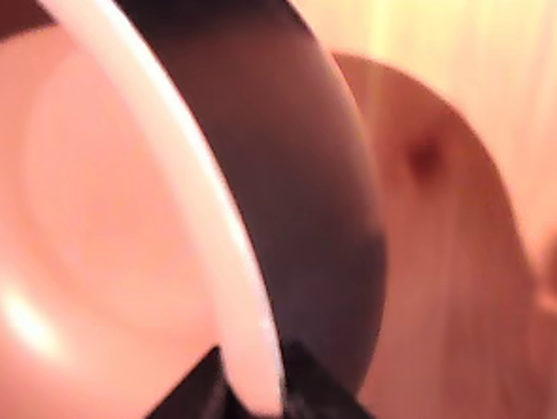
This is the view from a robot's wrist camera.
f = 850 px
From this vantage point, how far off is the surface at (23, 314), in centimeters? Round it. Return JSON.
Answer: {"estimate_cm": 22}
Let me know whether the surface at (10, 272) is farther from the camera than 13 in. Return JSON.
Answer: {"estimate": false}
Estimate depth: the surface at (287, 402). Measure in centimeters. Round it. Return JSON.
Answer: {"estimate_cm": 11}
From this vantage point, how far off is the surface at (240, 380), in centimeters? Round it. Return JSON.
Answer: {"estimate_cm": 12}
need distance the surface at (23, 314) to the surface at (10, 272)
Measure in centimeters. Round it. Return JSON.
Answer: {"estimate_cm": 1}
